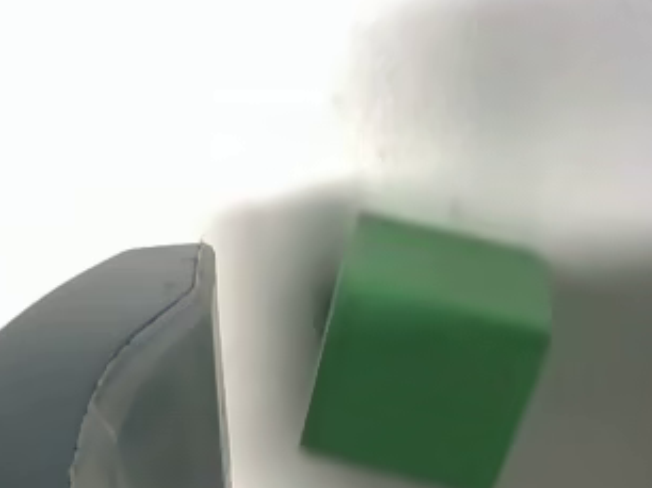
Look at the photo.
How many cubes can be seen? There is one cube.
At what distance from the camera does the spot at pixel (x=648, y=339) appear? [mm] approximately 194 millimeters
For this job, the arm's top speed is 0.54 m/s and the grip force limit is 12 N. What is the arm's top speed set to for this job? 0.54 m/s
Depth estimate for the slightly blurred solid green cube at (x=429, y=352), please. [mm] approximately 157 millimeters
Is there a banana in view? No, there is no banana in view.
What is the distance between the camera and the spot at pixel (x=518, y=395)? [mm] approximately 158 millimeters
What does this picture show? It shows a slightly blurred green cube on a pale surface, with a grey gripper finger at the lower left.
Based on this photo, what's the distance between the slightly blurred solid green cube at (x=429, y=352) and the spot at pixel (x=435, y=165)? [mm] approximately 47 millimeters
